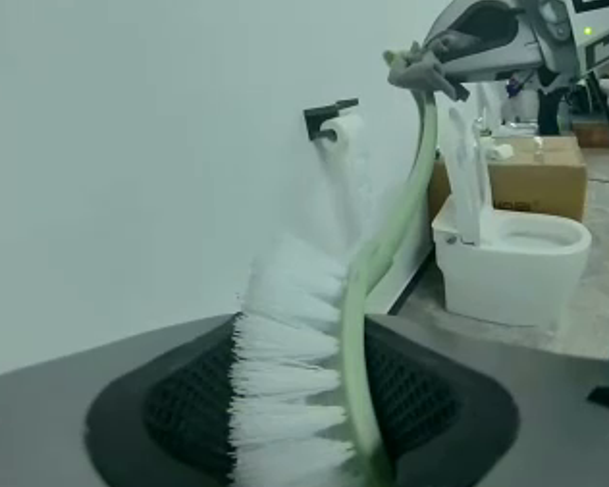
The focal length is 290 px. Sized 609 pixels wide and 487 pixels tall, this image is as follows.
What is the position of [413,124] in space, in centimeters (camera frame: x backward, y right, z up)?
(-136.1, 57.0, 59.6)

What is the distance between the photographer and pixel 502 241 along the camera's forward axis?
115.3 centimetres

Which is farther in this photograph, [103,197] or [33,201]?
[103,197]

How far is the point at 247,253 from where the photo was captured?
2.504 feet

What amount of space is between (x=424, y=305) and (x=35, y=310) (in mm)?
1594

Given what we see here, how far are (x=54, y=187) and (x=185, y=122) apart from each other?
298mm

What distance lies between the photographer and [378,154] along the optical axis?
1.153 meters

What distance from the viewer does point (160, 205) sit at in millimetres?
573

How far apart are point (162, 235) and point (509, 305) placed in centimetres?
140.0

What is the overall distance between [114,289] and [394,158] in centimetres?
117.4

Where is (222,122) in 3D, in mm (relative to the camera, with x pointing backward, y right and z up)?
(-632, -196, 283)

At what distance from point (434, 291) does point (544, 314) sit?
0.580m

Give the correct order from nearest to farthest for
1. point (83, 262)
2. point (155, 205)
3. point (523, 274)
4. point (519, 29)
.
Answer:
point (519, 29) < point (83, 262) < point (155, 205) < point (523, 274)

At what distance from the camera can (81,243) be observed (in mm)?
473

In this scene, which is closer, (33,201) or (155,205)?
(33,201)

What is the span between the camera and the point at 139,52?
0.455 metres

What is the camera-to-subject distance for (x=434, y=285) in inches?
63.66

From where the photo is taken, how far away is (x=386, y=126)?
3.823ft

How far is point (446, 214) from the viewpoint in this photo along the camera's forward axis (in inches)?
50.50

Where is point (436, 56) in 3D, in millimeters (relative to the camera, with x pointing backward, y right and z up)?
(-206, 118, 157)

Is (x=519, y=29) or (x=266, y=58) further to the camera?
(x=266, y=58)

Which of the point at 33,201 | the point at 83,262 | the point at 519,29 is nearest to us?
the point at 519,29

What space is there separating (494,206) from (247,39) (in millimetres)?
1411
